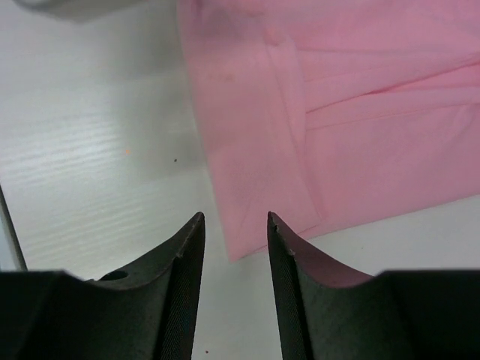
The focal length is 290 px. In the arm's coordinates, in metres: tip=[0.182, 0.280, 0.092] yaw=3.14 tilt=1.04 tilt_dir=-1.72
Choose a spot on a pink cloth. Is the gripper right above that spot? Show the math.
Pink cloth: at (337, 108)
Going straight down, the gripper lands at: (213, 224)
Gap right in the picture ≈ 0.107 m
Gap up in the picture ≈ 0.100 m
Picture right, in the arm's axes = (cos(yaw), sin(yaw)) = (cos(3.14), sin(3.14)) = (-1.000, 0.002)
Picture up, in the arm's axes = (-sin(yaw), cos(yaw)) = (-0.002, -1.000)
Move = gap right · picture right + gap up · picture up = 0.107 · (-1.000, 0.002) + 0.100 · (-0.002, -1.000) = (-0.107, -0.100) m
Goal = tip + move = (0.182, 0.280) + (-0.107, -0.100) = (0.075, 0.180) m
Distance to move = √((-0.107)² + (-0.100)²) = 0.146 m
Lined up (within 0.02 m)? 0.146 ≥ 0.02, so no
